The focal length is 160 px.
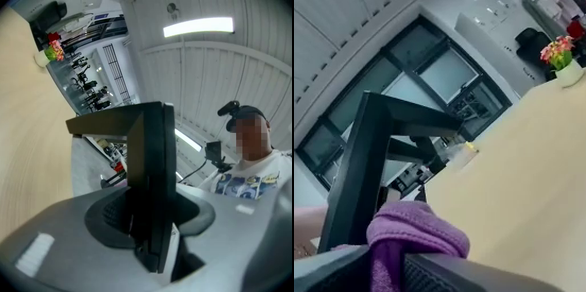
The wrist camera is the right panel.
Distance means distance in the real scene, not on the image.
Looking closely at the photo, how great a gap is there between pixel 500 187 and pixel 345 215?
0.451m

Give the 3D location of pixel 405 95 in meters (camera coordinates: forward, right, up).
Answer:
(2.596, -0.519, 0.841)

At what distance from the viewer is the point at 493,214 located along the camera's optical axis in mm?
385

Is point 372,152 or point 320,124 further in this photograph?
point 320,124

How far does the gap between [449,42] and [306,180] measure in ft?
11.181

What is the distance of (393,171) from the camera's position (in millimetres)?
2604

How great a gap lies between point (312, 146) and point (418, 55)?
253.0 centimetres

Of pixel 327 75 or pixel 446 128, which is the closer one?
pixel 446 128

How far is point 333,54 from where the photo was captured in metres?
1.974

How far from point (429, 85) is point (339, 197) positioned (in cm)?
270.8

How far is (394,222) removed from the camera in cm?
9.1

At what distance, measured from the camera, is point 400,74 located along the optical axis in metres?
2.583

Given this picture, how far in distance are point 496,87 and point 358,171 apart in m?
2.942

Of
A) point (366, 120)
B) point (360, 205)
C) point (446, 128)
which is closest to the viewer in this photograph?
point (360, 205)

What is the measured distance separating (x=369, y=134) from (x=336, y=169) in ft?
9.801

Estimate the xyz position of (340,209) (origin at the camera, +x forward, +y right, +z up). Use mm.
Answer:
(98, -73, -48)

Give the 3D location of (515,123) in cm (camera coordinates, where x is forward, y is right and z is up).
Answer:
(81.3, 36.8, 11.2)

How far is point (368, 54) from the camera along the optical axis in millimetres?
2308

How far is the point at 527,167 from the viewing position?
46.3cm

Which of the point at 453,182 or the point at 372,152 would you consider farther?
the point at 453,182

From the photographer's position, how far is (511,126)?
82.3 cm

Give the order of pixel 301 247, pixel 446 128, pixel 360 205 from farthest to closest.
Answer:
pixel 301 247, pixel 446 128, pixel 360 205

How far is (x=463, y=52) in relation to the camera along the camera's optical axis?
2611 mm
